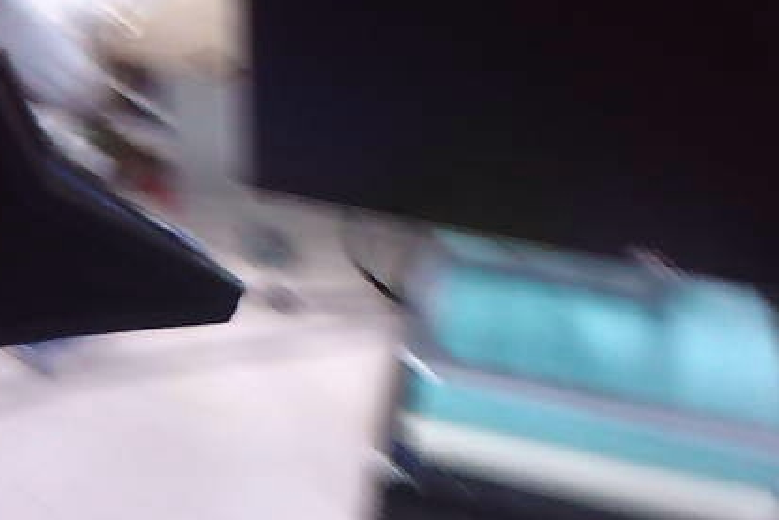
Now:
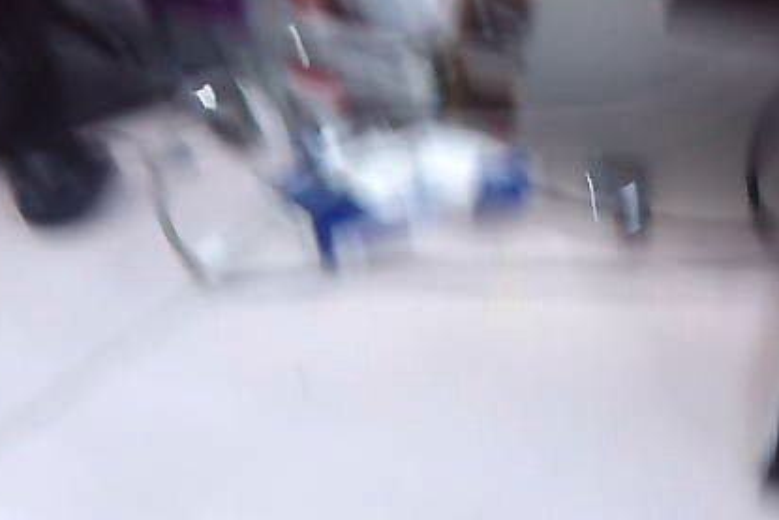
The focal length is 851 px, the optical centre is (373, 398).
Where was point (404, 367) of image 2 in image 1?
[109, 465]
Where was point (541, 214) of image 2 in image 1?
hidden
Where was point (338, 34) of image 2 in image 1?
hidden
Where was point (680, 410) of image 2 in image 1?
[312, 464]
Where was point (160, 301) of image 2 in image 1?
out of view
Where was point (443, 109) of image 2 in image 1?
[117, 179]
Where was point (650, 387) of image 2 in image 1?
[293, 447]
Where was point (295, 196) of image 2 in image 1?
out of view
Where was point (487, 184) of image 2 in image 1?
hidden
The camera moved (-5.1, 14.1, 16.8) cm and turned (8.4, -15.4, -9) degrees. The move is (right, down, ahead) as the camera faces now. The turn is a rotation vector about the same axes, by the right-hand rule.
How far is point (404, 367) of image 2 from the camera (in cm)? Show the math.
Match in image 1: (109, 465)
Lens distortion: small
Corrected for the turn = (109, 465) rotated by (-8.4, 15.4, 9) degrees = (326, 563)
Shift in y = 563 − 367 = 196 px
Pixels from centre = 563 − 398 = 165 px
Depth = (focal length × move down − pixels from centre × move ahead) ÷ shift = (851 × 14.1 − 165 × 16.8) ÷ 196 = (11999.1 − 2772) ÷ 196 = 9227.1 ÷ 196 = 47.1 cm
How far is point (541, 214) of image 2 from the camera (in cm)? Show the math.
Match in image 1: hidden, so can't triangulate
Depth ≈ 62.6 cm
